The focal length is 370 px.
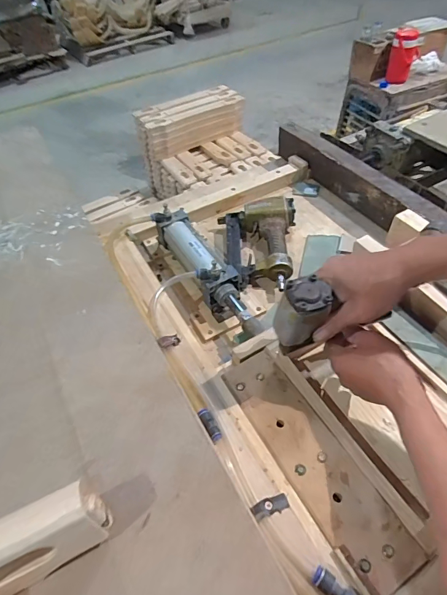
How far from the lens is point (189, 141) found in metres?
1.690

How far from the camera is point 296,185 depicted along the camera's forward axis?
0.892 meters

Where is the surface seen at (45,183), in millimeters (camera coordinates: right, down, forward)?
(-329, -211, 678)

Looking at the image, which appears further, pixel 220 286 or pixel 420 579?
pixel 220 286

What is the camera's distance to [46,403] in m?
0.395

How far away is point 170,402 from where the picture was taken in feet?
1.282

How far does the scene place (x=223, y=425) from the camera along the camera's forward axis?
442mm

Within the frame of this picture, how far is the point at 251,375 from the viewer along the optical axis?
504mm

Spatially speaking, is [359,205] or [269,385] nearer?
[269,385]

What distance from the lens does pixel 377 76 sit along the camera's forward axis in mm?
1823

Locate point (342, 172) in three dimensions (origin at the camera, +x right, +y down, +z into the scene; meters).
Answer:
(0.261, -0.275, 0.808)

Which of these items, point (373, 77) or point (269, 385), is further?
point (373, 77)

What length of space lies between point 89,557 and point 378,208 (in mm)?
747

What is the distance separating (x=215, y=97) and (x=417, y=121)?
3.557ft

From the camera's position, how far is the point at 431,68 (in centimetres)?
181.7

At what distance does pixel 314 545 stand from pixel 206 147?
5.481 feet

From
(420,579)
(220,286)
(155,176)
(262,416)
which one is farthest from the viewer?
(155,176)

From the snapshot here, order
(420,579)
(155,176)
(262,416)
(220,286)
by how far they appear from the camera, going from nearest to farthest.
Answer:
(420,579) → (262,416) → (220,286) → (155,176)

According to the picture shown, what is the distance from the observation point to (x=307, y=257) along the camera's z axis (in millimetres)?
747

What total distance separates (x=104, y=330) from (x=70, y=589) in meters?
0.253

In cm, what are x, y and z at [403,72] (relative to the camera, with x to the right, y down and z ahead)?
(89.1, -111.2, 181.7)

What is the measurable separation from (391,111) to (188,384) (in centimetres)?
193.5

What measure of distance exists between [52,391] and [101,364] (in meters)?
0.058
